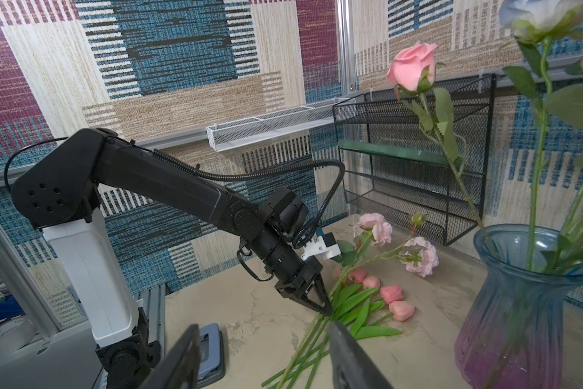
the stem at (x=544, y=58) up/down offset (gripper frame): up by 111 millimetres
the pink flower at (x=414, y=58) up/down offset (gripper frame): up by 112 millimetres
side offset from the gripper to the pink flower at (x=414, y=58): right by 186 millimetres
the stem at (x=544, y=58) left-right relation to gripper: right
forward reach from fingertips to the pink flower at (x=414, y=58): 284 millimetres
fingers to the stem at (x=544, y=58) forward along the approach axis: 261 millimetres
